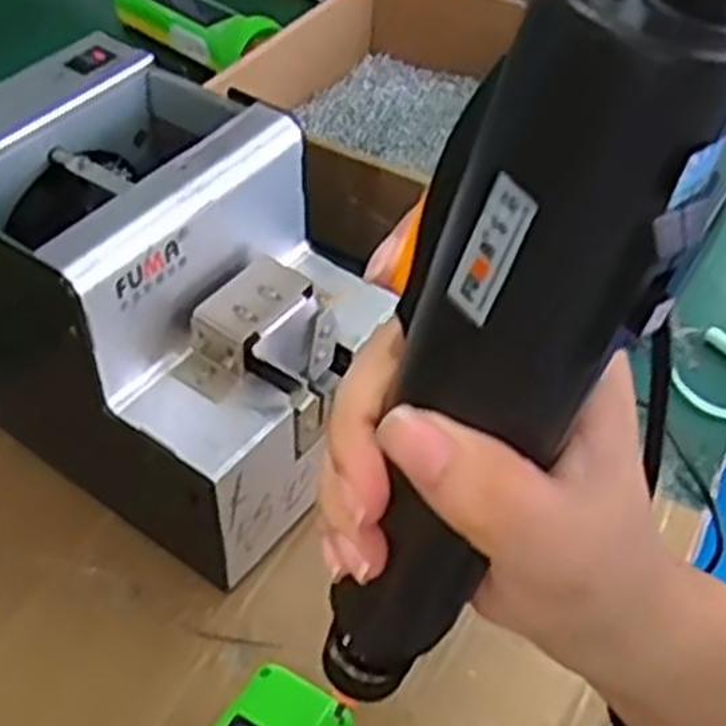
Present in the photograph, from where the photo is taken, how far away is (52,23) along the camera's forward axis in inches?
43.16

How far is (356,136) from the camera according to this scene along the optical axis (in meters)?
0.62

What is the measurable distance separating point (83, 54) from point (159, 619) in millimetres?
243

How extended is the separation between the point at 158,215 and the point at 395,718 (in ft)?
0.69

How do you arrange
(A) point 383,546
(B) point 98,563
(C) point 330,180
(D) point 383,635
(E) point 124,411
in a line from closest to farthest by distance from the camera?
(A) point 383,546 < (D) point 383,635 < (E) point 124,411 < (B) point 98,563 < (C) point 330,180

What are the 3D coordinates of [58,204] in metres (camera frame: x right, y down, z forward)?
(-0.140, -0.072, 0.449)

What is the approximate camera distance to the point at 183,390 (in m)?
0.38

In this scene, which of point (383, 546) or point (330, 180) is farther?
point (330, 180)

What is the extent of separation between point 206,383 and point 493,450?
20.2cm

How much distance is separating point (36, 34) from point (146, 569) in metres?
0.87

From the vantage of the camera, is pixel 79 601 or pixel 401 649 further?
pixel 79 601

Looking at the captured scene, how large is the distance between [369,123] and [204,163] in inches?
10.44

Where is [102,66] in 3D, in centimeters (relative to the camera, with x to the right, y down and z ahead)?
(-11.2, -12.7, 42.1)

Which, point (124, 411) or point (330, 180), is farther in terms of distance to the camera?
point (330, 180)

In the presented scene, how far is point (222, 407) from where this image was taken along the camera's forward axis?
14.90 inches

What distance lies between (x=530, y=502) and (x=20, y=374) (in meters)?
0.31

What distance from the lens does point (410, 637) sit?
275mm

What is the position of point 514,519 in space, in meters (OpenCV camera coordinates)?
(0.030, 0.032, 0.202)

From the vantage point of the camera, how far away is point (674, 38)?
0.491 ft

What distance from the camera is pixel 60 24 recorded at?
1098mm

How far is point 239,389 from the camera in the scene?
385mm

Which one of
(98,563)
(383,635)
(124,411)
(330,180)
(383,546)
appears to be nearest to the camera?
(383,546)

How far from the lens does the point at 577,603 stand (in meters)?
0.22
